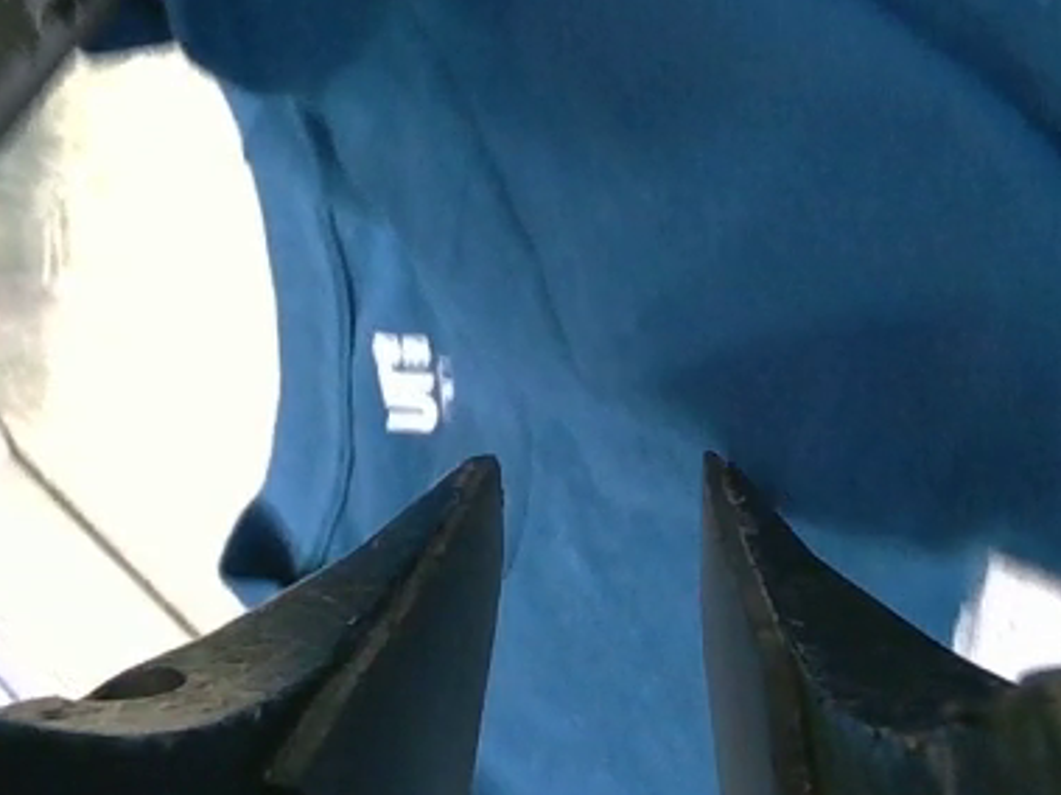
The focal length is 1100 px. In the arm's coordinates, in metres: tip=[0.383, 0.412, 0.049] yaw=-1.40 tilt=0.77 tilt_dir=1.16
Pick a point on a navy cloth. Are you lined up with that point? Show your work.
Navy cloth: pixel (953, 104)
Going straight down, the gripper lands at: (671, 435)
Error right in the picture ≈ 0.037 m
Error up in the picture ≈ 0.056 m
Picture right, in the arm's axes = (cos(yaw), sin(yaw)) = (cos(-1.40), sin(-1.40)) = (0.170, -0.985)
Picture up, in the arm's axes = (-sin(yaw), cos(yaw)) = (0.985, 0.170)
Move = error right · picture right + error up · picture up = 0.037 · (0.170, -0.985) + 0.056 · (0.985, 0.170) = (0.061, -0.027) m
Target = tip + move = (0.383, 0.412) + (0.061, -0.027) = (0.444, 0.385) m
Length of the move = √(0.061² + (-0.027)²) = 0.067 m
Lined up (within 0.02 m)? 0.067 ≥ 0.02, so no
